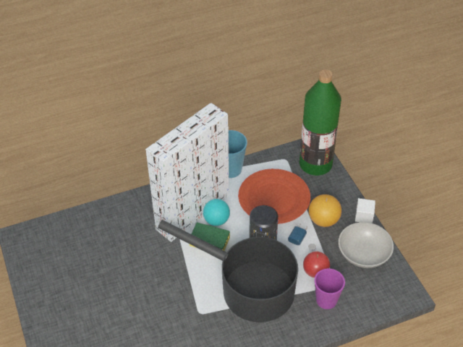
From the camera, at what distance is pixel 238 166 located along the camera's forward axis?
202.6 centimetres

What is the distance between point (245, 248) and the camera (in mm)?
1831

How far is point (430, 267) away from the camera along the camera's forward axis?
9.796 ft

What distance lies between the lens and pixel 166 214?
1851 mm

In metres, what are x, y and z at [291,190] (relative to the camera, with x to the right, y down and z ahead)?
(0.152, 0.043, 2.024)

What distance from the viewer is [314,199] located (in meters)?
1.930

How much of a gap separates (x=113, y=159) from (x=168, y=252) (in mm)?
1515

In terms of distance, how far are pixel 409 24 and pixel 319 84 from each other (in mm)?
2244

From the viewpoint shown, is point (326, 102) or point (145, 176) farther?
point (145, 176)

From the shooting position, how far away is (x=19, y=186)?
3.259 metres

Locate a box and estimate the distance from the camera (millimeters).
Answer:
(189, 168), 1805 millimeters

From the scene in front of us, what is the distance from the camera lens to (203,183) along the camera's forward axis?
1.887 m

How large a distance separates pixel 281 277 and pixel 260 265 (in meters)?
0.061

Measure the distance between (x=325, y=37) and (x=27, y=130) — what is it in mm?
1491

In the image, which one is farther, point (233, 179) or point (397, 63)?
point (397, 63)

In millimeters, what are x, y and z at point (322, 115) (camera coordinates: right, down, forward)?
(217, -139, 1899)

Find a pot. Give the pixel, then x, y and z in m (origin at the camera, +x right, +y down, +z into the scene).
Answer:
[251, 274], at (0.046, 0.235, 1.855)

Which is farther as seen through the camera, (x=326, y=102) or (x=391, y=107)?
(x=391, y=107)

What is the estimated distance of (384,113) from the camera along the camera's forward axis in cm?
353.0
